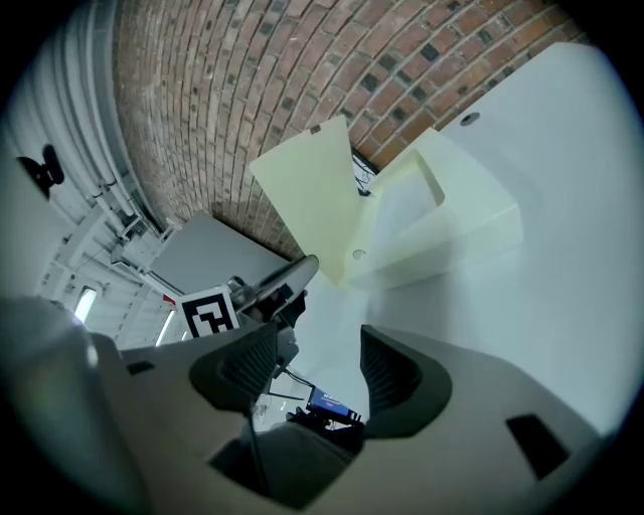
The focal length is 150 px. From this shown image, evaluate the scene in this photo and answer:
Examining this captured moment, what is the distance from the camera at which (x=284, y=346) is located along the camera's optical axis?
0.185m

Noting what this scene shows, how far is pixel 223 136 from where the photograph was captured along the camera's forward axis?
1.582 ft

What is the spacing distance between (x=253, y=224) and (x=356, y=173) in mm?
731

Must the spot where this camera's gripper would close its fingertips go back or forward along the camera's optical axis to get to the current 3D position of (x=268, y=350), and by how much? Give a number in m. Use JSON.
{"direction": "back", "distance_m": 0.025}

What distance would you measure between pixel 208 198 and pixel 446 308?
120.6 centimetres

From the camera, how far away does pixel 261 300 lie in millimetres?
168

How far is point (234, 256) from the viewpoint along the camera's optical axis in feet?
2.843

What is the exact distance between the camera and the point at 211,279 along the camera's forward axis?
0.747 meters

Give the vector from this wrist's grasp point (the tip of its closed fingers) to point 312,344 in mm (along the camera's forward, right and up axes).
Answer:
(244, -13, -177)

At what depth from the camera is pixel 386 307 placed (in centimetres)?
22.2

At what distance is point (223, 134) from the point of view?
47.5 cm

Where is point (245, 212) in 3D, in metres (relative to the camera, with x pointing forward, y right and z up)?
(0.861, -0.463, 0.252)

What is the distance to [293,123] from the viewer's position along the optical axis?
41.0 cm

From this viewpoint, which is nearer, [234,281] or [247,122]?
[234,281]

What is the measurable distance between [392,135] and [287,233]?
730 mm

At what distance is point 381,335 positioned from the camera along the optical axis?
7.6 cm

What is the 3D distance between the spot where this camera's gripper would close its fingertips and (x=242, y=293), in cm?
11.3

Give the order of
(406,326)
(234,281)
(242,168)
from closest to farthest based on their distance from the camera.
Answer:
(406,326), (234,281), (242,168)

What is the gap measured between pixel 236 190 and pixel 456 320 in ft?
3.095

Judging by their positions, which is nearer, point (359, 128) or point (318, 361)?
point (318, 361)

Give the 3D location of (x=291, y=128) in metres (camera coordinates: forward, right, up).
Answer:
(0.427, -0.099, 0.428)

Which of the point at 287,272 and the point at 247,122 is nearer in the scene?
the point at 287,272

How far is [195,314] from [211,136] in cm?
76.9

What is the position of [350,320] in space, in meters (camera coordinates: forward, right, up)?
(0.283, 0.060, -0.132)

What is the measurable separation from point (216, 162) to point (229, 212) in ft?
1.188

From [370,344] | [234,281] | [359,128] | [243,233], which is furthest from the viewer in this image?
[243,233]

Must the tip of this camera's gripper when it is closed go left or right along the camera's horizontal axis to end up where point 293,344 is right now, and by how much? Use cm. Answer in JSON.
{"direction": "left", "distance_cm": 3.1}
